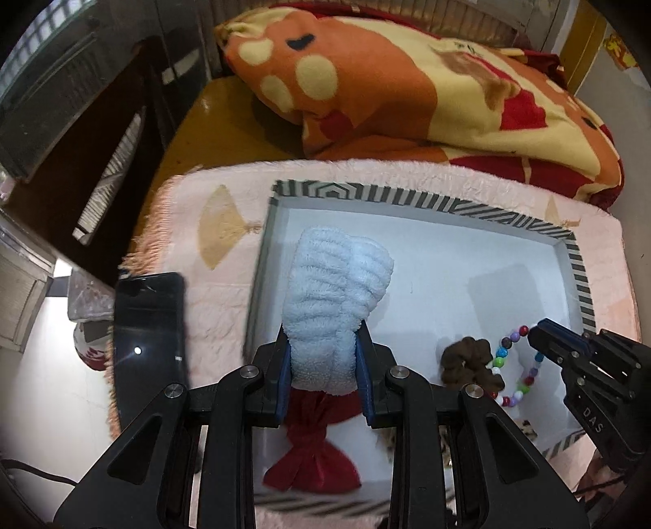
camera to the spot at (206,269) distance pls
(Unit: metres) Approx. 0.183 m
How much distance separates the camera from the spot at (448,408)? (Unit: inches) Approx. 2.5 in
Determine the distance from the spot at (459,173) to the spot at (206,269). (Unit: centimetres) Approx. 23.4 cm
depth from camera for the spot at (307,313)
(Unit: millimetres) Approx. 98 mm
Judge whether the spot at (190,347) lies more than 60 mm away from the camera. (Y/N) Y
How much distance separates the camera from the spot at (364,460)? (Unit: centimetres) Approx. 13.3 cm
